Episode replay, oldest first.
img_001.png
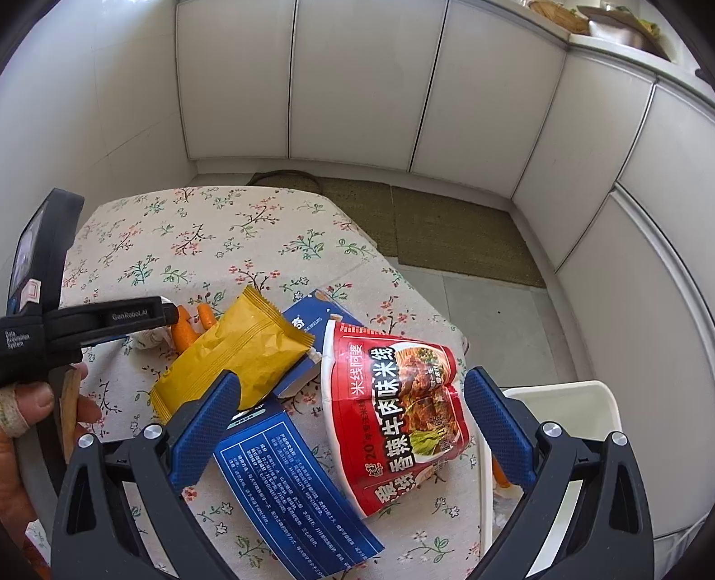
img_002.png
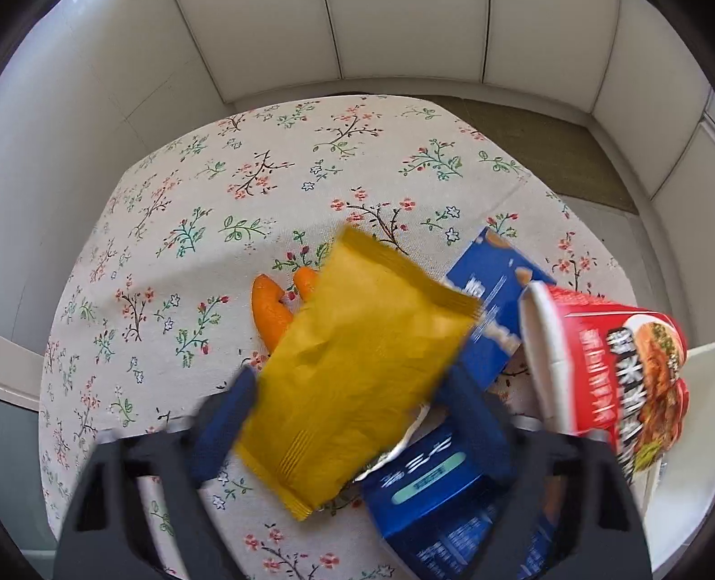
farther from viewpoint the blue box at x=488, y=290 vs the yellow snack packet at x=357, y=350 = blue box
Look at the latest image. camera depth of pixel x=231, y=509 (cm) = 11
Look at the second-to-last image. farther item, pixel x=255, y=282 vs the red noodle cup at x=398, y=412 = pixel x=255, y=282
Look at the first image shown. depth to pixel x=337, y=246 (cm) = 31
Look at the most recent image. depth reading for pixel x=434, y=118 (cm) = 21
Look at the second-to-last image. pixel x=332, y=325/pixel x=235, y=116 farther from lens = pixel x=235, y=116
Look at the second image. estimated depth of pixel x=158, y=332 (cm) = 16
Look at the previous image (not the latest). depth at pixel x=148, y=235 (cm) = 28
